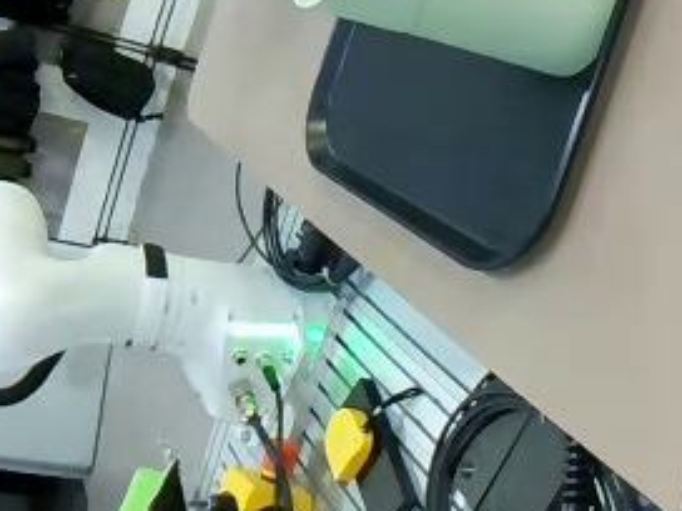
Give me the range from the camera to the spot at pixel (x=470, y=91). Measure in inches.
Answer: About 22.3 inches from the camera.
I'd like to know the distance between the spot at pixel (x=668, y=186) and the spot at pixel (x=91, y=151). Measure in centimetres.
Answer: Around 407.3 centimetres, point to point.
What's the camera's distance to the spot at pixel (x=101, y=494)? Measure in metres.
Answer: That's 4.453 metres.
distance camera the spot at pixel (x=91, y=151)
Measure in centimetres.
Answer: I'd say 422.3 centimetres.
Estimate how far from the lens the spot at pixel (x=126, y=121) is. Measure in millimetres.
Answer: 4208 millimetres.
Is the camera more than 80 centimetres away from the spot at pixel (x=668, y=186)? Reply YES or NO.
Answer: NO.
